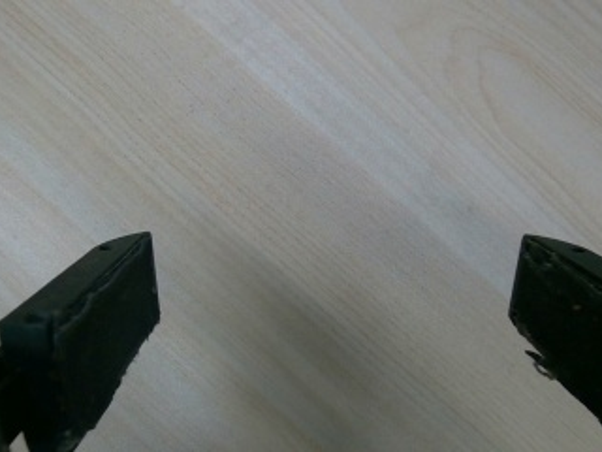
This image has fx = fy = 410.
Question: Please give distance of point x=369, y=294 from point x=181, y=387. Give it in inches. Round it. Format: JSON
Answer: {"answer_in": 3}

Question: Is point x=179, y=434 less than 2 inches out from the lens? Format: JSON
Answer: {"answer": false}

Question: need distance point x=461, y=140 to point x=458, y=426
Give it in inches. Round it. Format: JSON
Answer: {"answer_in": 4}

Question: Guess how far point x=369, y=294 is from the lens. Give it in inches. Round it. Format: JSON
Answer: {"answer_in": 6}

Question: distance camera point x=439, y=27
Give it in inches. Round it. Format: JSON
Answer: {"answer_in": 6}

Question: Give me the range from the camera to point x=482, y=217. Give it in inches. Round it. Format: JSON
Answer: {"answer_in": 6}

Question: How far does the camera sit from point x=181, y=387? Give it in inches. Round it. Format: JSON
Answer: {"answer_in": 5}

